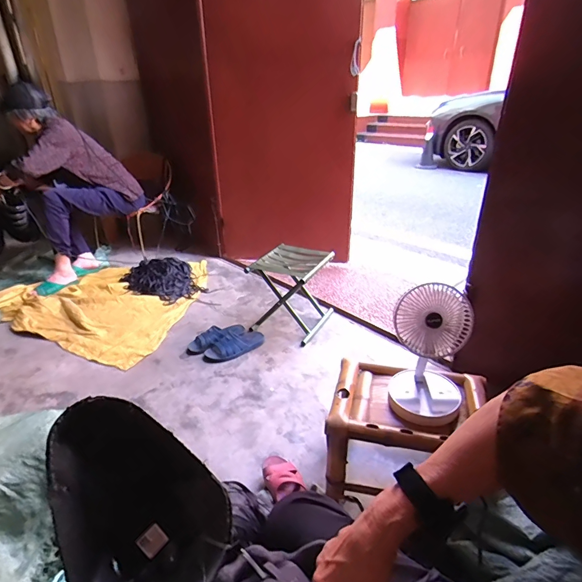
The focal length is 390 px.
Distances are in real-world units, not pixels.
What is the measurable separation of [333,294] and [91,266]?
1.420m

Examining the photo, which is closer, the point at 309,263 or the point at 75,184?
the point at 309,263

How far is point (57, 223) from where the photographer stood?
6.641 ft

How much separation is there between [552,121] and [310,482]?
0.964 m

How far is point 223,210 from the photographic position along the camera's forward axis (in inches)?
91.96

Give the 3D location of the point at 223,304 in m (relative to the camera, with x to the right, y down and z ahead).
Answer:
(-0.328, 0.067, 1.894)

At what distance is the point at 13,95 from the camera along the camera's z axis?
1894mm

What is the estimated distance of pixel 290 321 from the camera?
1.709m

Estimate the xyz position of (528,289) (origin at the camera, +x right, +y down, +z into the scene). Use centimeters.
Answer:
(86.3, -0.5, 141.1)

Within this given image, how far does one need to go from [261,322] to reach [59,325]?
0.915 metres

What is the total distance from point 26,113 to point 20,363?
1.281m

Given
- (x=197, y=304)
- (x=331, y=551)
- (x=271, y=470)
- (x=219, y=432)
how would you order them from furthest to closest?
(x=197, y=304), (x=219, y=432), (x=271, y=470), (x=331, y=551)

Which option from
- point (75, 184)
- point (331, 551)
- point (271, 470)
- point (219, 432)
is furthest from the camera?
point (75, 184)

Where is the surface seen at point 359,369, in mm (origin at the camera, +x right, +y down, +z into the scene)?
(182, 210, 1031)

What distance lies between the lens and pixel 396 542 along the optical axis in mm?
334

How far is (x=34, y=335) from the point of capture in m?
1.692

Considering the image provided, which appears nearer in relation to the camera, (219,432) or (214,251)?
(219,432)

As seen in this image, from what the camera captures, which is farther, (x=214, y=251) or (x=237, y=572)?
(x=214, y=251)

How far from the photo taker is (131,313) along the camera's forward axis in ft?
6.039

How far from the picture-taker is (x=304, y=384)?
1368 mm

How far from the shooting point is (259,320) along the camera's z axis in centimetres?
172.2

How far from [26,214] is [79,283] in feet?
1.435

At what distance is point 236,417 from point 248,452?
0.135 m
